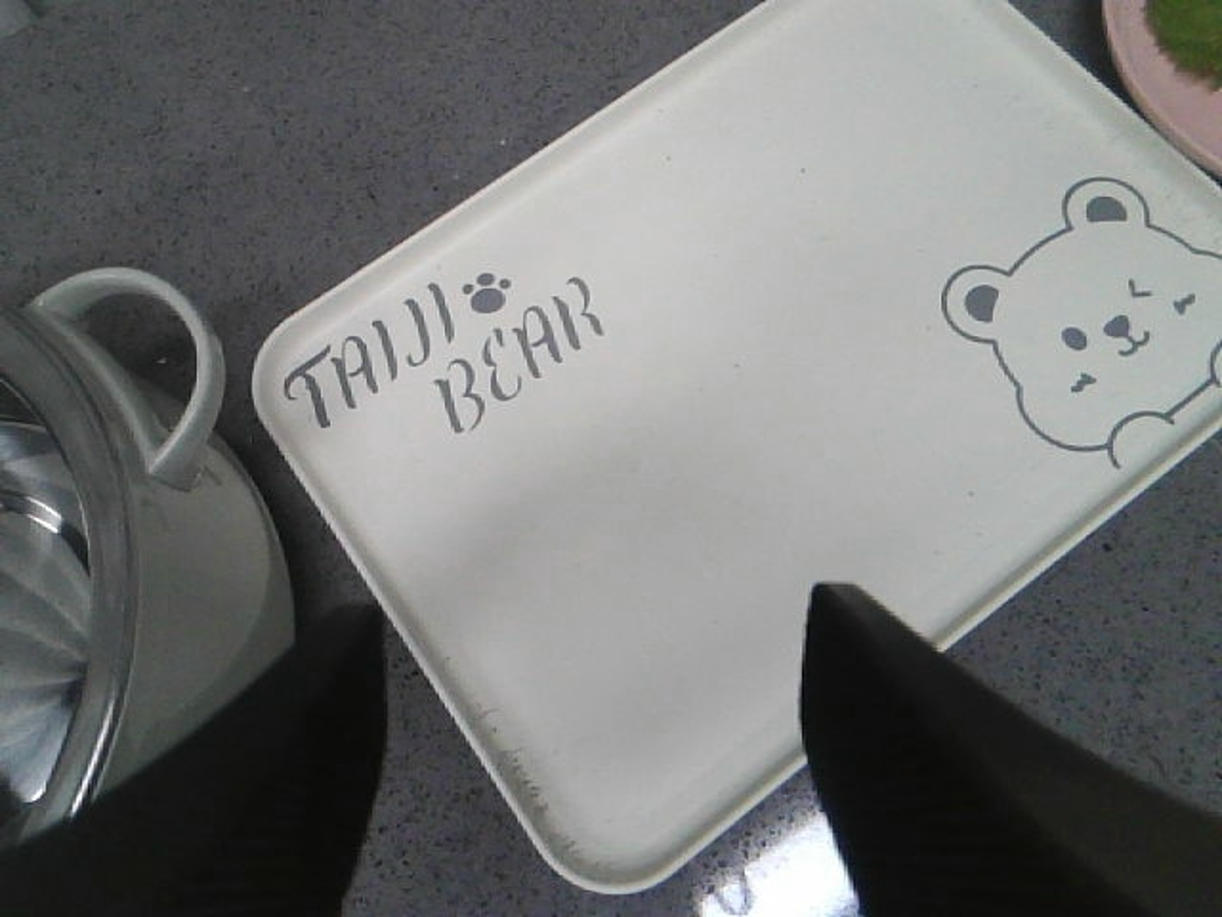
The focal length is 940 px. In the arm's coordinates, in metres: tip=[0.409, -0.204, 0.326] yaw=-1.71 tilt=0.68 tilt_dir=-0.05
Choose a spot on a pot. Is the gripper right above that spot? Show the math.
Pot: pixel (146, 602)
Going straight down, the gripper lands at: (621, 692)
Error right in the picture ≈ -0.125 m
Error up in the picture ≈ 0.021 m
Picture right, in the arm's axes = (cos(yaw), sin(yaw)) = (cos(-1.71), sin(-1.71)) = (-0.139, -0.990)
Picture up, in the arm's axes = (-sin(yaw), cos(yaw)) = (0.990, -0.139)
Move = error right × picture right + error up × picture up = -0.125 × (-0.139, -0.990) + 0.021 × (0.990, -0.139) = (0.038, 0.121) m
Goal = tip + move = (0.409, -0.204) + (0.038, 0.121) = (0.447, -0.083) m
Distance to move = √(0.038² + 0.121²) = 0.127 m
Lined up (within 0.02 m)? 0.127 ≥ 0.02, so no
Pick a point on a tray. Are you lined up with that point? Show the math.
Tray: pixel (850, 306)
Going straight down, the gripper lands at: (621, 692)
Error right in the picture ≈ 0.098 m
Error up in the picture ≈ 0.158 m
Picture right, in the arm's axes = (cos(yaw), sin(yaw)) = (cos(-1.71), sin(-1.71)) = (-0.139, -0.990)
Picture up, in the arm's axes = (-sin(yaw), cos(yaw)) = (0.990, -0.139)
Move = error right × picture right + error up × picture up = 0.098 × (-0.139, -0.990) + 0.158 × (0.990, -0.139) = (0.143, -0.119) m
Goal = tip + move = (0.409, -0.204) + (0.143, -0.119) = (0.552, -0.323) m
Distance to move = √(0.143² + (-0.119)²) = 0.186 m
Lined up (within 0.02 m)? 0.186 ≥ 0.02, so no
